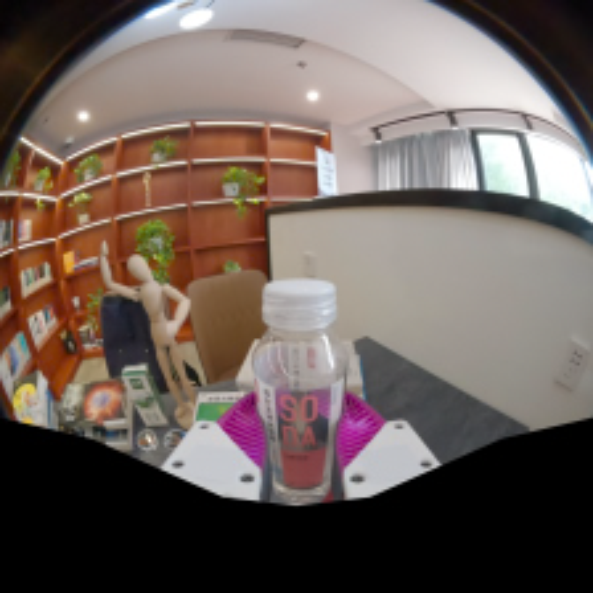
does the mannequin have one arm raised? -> Yes, one of its arms is held up.
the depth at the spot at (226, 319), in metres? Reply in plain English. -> 0.985 m.
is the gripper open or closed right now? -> Closed around a bottle
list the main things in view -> Bottle, wooden mannequin, brown chair, bookshelves, plants, books, partition, table, window, curtain
